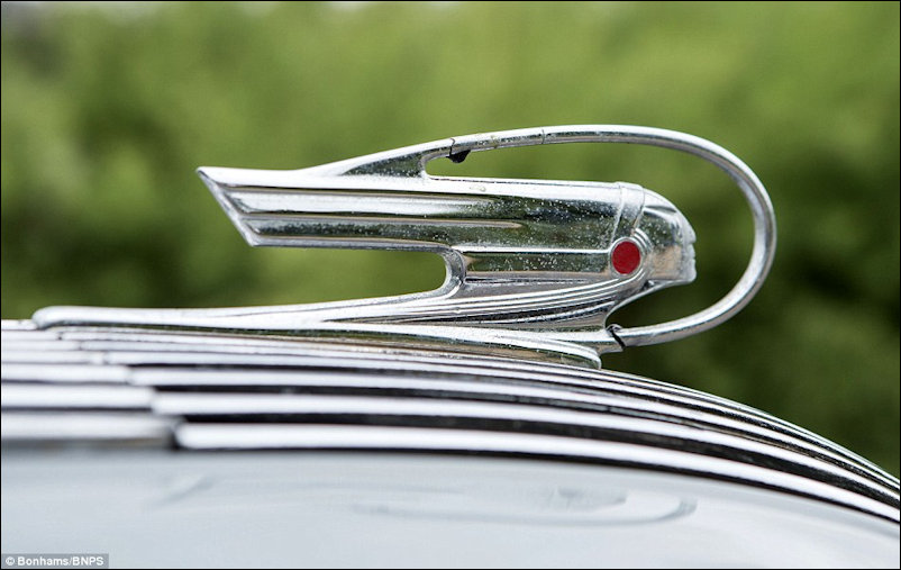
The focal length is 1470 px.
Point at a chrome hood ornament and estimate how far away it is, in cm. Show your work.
Position in the image: (483, 249)
Endpoints: (34, 316), (770, 237)
Span in pixels = √((770 - 34)² + (316 - 237)²) = 740 px
Actual span ≈ 29.2 cm
Depth = focal length × actual span / span in pixels = 1470 × 29.2 / 740 = 58.0 cm
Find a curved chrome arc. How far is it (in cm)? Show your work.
Position in the image: (643, 138)
Endpoints: (380, 155), (771, 263)
Span in pixels = √((771 - 380)² + (263 - 155)²) = 406 px
Actual span ≈ 16.6 cm
Depth = focal length × actual span / span in pixels = 1470 × 16.6 / 406 = 60.1 cm
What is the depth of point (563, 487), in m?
0.474
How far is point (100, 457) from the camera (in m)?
0.456
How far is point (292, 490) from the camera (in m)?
0.460
